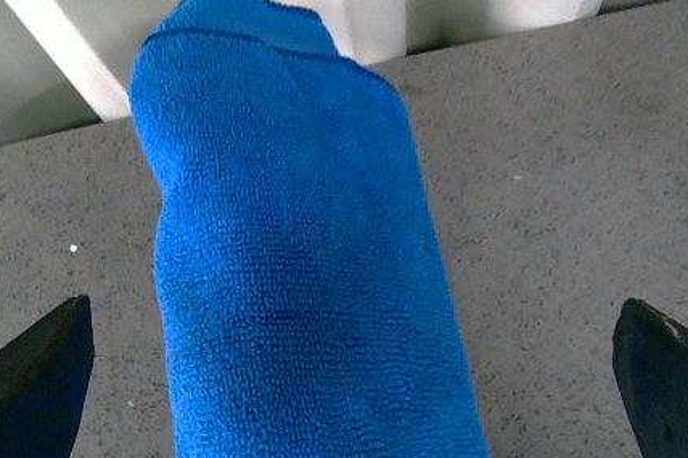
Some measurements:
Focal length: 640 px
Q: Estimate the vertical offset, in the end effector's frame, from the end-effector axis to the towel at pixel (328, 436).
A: Down 6.7 cm.
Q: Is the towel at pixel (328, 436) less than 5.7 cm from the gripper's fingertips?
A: No.
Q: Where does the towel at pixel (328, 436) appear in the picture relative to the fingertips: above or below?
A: Below.
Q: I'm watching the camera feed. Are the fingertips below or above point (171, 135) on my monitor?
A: Below.
